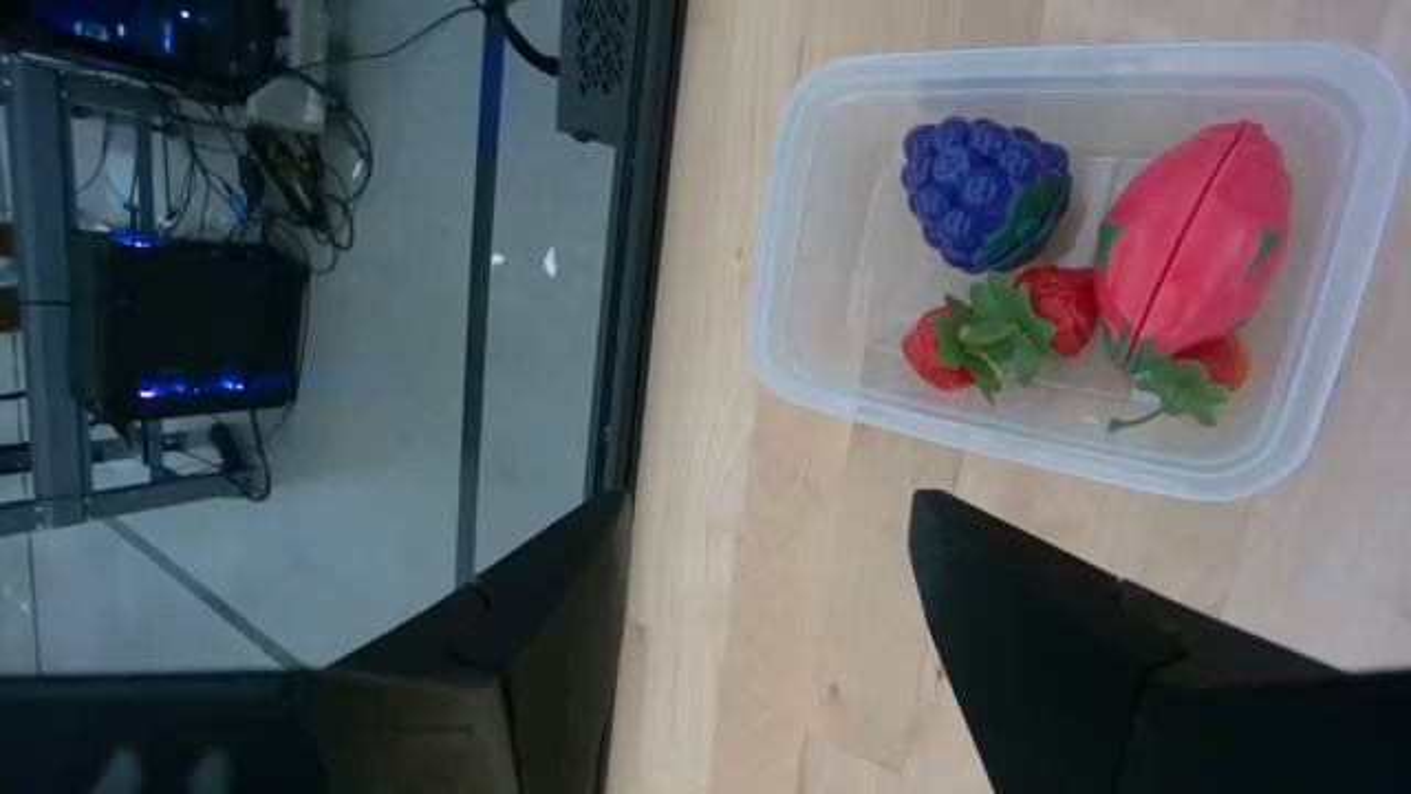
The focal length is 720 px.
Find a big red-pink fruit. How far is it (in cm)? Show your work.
Position in the image: (1191, 237)
Edges: (1159, 156), (1225, 334)
Apparent span = sqrt((1225 - 1159)**2 + (334 - 156)**2) = 190 px
Real span ~ 5.5 cm
Distance from the camera = focal length * real span / apparent span = 720 * 5.5 / 190 = 20.8 cm
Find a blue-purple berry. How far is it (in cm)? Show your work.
Position in the image: (986, 190)
Edges: (907, 194), (1070, 194)
Apparent span = 1070 - 907 = 163 px
Real span ~ 5.1 cm
Distance from the camera = focal length * real span / apparent span = 720 * 5.1 / 163 = 22.5 cm
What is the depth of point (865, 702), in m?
0.317
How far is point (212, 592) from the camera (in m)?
2.762
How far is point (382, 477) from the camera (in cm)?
203.0
